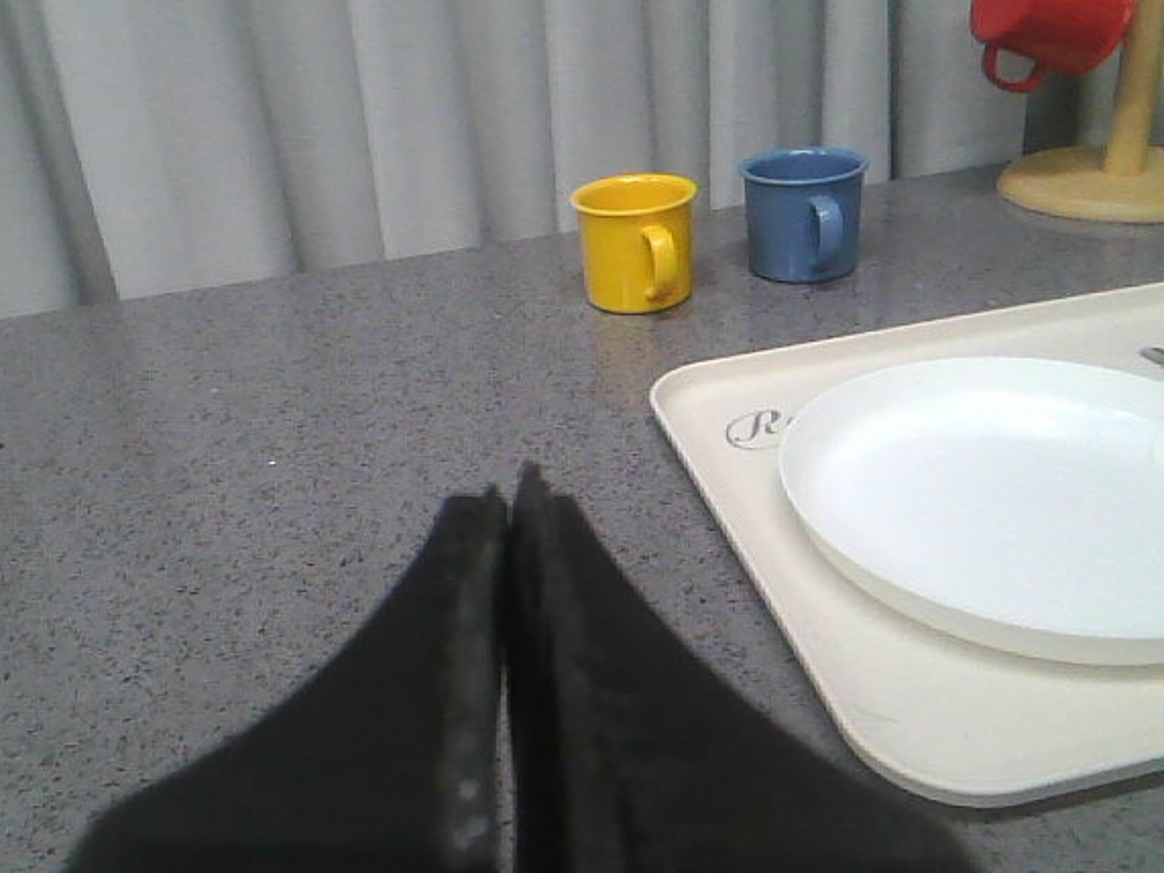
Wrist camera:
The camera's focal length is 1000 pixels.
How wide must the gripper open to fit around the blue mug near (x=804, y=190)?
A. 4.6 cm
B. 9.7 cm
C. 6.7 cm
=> C
